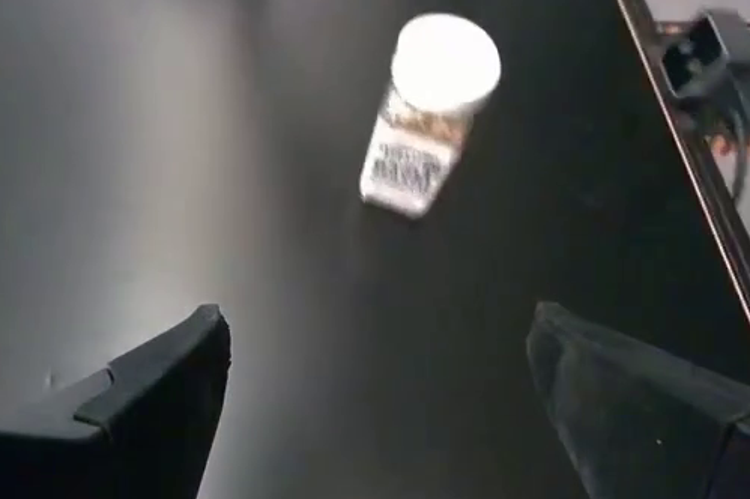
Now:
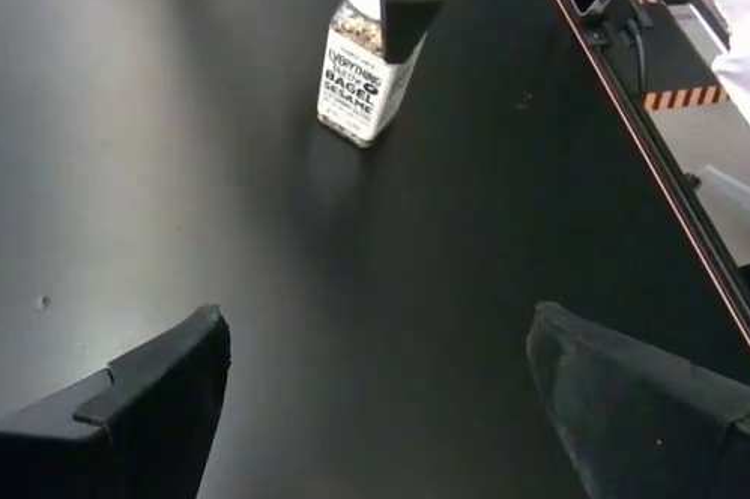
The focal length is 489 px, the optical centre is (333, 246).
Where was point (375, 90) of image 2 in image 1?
[426, 184]
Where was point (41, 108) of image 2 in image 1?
[81, 156]
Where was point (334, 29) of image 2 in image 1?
[385, 121]
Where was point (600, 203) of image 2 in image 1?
[667, 323]
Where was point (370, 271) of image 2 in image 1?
[396, 377]
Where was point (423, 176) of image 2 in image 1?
[469, 271]
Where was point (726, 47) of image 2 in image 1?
out of view
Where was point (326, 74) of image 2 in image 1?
[376, 162]
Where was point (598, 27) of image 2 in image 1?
[693, 112]
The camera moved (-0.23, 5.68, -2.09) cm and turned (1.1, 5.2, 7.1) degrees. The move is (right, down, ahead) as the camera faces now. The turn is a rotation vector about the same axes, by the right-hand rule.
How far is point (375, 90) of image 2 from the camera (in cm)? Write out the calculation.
Match in image 1: (426, 184)
Lens distortion: small
With the camera's turn undone = (426, 184) rotated by (-1.1, -5.2, -7.1) degrees = (373, 186)
Shift in y = 186 - 90 = 96 px
Pixels from centre = 186 - 246 = -60 px
Depth = (focal length · move down - pixels from centre · move ahead) / shift = (489 · 5.68 - (-60) · (-2.09)) / 96 = (2777.52 - 125.4) / 96 = 2652.12 / 96 = 27.6 cm
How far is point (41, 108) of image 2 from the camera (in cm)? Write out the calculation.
Match in image 1: (81, 156)
Lens distortion: small
With the camera's turn undone = (81, 156) rotated by (-1.1, -5.2, -7.1) degrees = (14, 197)
Shift in y = 197 - 108 = 89 px
Pixels from centre = 197 - 246 = -49 px
Depth = (focal length · move down - pixels from centre · move ahead) / shift = (489 · 5.68 - (-49) · (-2.09)) / 89 = (2777.52 - 102.41) / 89 = 2675.11 / 89 = 30.1 cm
